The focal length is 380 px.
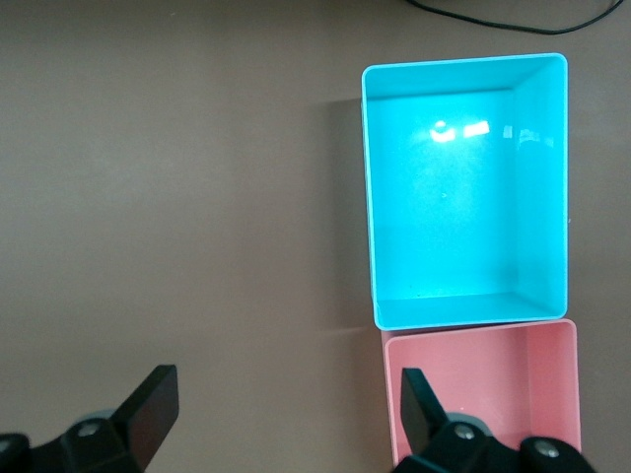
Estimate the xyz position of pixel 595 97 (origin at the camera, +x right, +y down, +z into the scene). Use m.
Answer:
(0.396, -0.201, 0.538)

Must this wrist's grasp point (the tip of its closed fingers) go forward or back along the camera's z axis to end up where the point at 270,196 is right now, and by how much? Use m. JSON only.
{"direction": "forward", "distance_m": 0.394}

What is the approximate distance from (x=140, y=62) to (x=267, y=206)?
275 millimetres

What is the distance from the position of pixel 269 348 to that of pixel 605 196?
54.3cm

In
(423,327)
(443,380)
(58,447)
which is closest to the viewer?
(58,447)

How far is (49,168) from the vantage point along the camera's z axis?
1.833 ft

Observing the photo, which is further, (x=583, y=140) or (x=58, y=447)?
(x=583, y=140)

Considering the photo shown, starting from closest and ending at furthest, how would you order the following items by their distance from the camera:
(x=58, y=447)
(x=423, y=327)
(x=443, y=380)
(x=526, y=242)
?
(x=58, y=447) < (x=423, y=327) < (x=526, y=242) < (x=443, y=380)

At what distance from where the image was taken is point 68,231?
0.566m

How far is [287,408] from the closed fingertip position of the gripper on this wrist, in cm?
47.0

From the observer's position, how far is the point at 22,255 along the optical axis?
1.871 ft

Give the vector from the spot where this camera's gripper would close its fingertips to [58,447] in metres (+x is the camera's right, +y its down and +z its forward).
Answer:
(-0.060, -0.002, -0.060)

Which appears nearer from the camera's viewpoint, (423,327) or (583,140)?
(423,327)

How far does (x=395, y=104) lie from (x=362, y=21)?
0.412 feet

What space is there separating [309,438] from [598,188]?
571 millimetres

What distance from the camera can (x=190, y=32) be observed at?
53.8 cm

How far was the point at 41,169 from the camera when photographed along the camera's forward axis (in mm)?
559

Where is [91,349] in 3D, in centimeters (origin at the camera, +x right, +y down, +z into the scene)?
(-34.9, 17.1, 58.2)

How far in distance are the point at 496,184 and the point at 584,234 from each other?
15.0 cm

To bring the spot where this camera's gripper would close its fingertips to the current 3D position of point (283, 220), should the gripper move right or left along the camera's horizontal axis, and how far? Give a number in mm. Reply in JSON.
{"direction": "left", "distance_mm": 40}

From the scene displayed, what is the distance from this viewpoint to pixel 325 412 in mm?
585

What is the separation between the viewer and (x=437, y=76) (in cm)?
47.6

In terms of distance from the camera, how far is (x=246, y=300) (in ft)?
1.875

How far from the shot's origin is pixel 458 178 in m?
0.552

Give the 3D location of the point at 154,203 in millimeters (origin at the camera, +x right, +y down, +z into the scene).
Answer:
(-241, -51, 561)

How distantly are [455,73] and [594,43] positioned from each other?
23.3 centimetres

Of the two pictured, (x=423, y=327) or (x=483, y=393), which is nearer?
(x=423, y=327)
